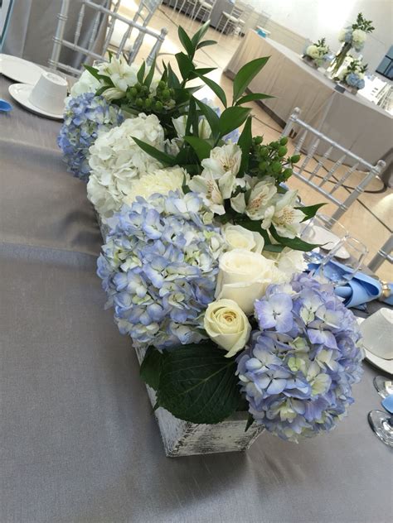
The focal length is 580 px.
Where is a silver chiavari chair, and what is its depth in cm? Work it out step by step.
Position in the image: (328, 172)
Edge pixels: (287, 122), (359, 194)
Apparent size = sqrt((359 - 287)^2 + (194 - 122)^2) = 102 px
Physical size ≈ 33.0 cm
Depth = focal length * physical size / apparent size = 580 * 33.0 / 102 = 187.6 cm
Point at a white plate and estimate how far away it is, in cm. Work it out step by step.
Position in the image: (25, 102)
Edge pixels: (10, 85), (61, 119)
Apparent size = sqrt((61 - 10)^2 + (119 - 85)^2) = 61 px
Physical size ≈ 13.5 cm
Depth = focal length * physical size / apparent size = 580 * 13.5 / 61 = 128.4 cm
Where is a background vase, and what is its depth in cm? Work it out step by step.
Position in the image: (339, 59)
Edge pixels: (331, 75), (348, 42)
Apparent size = sqrt((348 - 331)^2 + (75 - 42)^2) = 37 px
Physical size ≈ 27.5 cm
Depth = focal length * physical size / apparent size = 580 * 27.5 / 37 = 431.1 cm
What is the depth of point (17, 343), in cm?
84.0
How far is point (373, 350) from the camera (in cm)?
112.9
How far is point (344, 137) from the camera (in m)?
4.315
